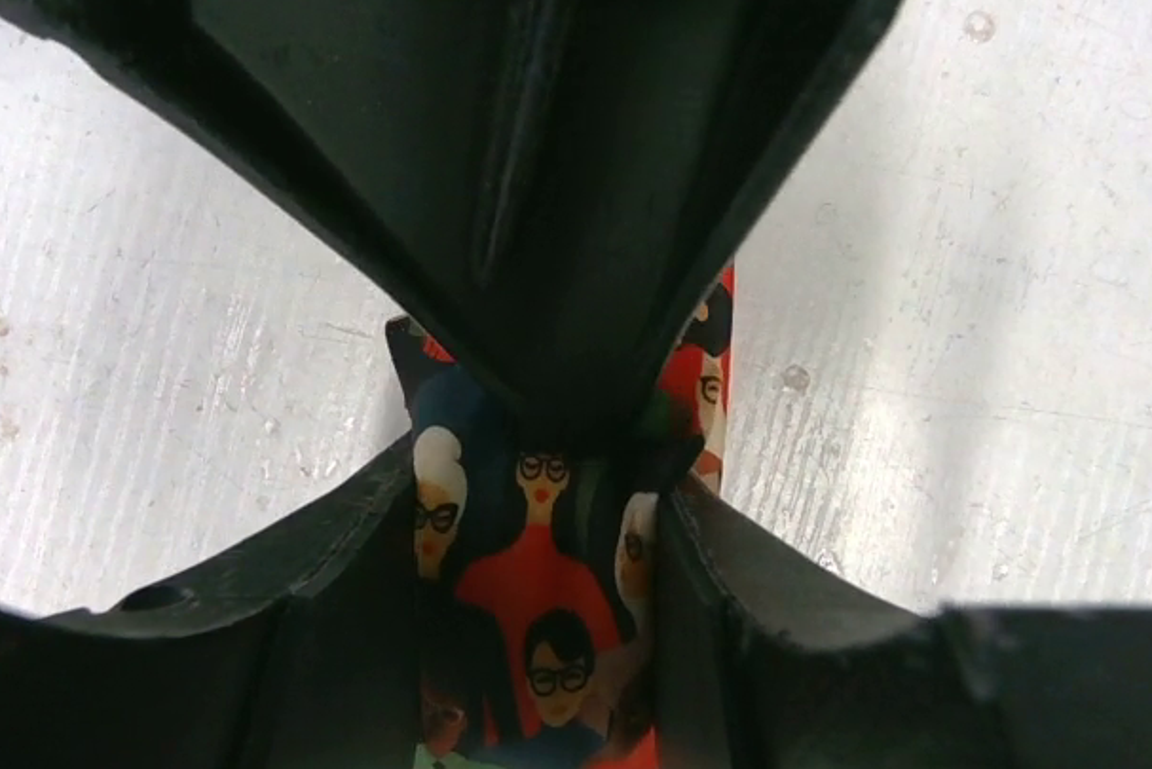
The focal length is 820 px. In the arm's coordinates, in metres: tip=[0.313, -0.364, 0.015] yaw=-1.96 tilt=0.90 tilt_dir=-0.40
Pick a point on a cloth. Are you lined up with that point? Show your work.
Cloth: pixel (534, 515)
Where the gripper would land if it went straight down: (538, 447)
Error right in the image ≈ 0.001 m
Error up in the image ≈ -0.005 m
Image right, in the arm's axes = (cos(yaw), sin(yaw)) = (cos(-1.96), sin(-1.96)) = (-0.379, -0.925)
Image up, in the arm's axes = (-sin(yaw), cos(yaw)) = (0.925, -0.379)
Move = error right × image right + error up × image up = 0.001 × (-0.379, -0.925) + (-0.005) × (0.925, -0.379) = (-0.005, 0.001) m
New position = tip + move = (0.313, -0.364) + (-0.005, 0.001) = (0.308, -0.363) m
Distance to move = √((-0.005)² + 0.001²) = 0.005 m
Lined up (within 0.02 m)? 0.005 < 0.02, so yes
